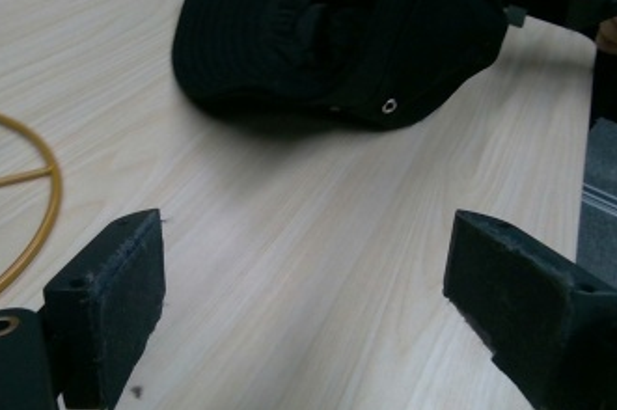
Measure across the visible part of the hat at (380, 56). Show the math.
Real size ~ 22.6 cm
Edge pixels: (172, 56), (496, 56)
Apparent size = 496 - 172 = 324 px
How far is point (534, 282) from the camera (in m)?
0.071
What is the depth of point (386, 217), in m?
0.234
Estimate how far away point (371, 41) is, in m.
0.207
